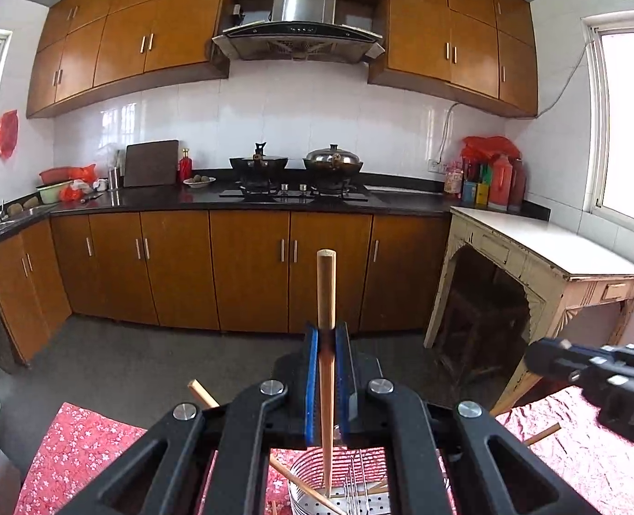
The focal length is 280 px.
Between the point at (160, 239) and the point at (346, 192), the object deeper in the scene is the point at (346, 192).
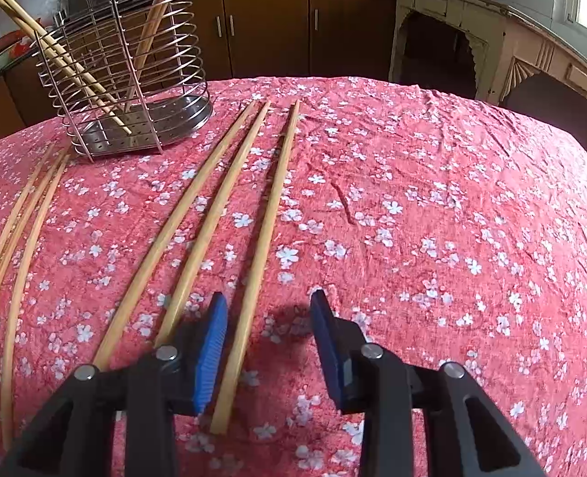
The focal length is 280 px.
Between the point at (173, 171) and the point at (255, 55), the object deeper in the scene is the point at (255, 55).
